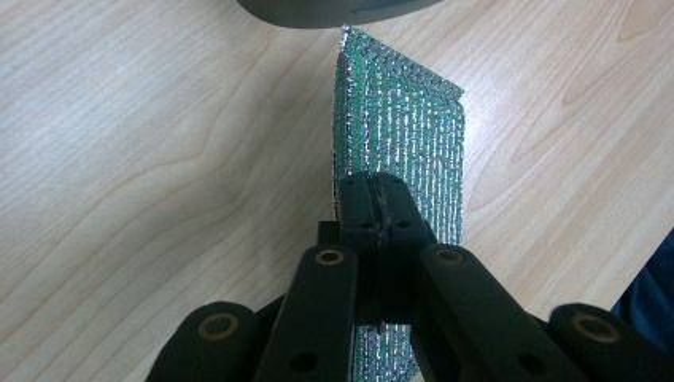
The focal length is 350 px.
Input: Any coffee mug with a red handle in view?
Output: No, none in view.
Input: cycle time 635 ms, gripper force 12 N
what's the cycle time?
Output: 635 ms
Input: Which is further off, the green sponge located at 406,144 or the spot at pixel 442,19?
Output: the spot at pixel 442,19
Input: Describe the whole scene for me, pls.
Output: A black gripper reaches in from the bottom of the frame, with its fingers over a green and silver ribbed, shiny item that looks like a scouring sponge. It's all above a light wood-grain surface. Part of a dark rounded object shows at the top edge, and there's some dark blue at the lower right.
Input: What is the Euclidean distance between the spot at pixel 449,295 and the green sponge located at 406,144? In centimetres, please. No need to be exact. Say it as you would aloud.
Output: nine centimetres
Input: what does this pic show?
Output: A black robot gripper over a shiny green and silver textured pad on a light wood-grain table.
